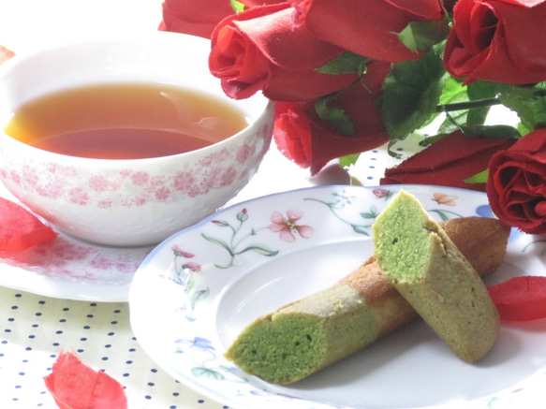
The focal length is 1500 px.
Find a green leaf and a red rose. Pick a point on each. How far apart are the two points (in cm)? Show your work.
Green leaf: at (412, 94), depth ≈ 59.9 cm
Red rose: at (273, 57), depth ≈ 56.8 cm
Offset across the image ≈ 5.7 cm
Depth offset = 59.9 − 56.8 = 3.1 cm
Total distance = √(offset across the image² + depth offset²) = √(5.7² + 3.1²) = 6.5 cm
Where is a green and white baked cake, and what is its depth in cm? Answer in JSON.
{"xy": [349, 313], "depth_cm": 52.4}
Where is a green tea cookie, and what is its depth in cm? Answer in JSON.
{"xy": [435, 277], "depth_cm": 52.1}
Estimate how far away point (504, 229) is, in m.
0.571
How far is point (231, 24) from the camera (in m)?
0.575
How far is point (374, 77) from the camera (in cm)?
60.8
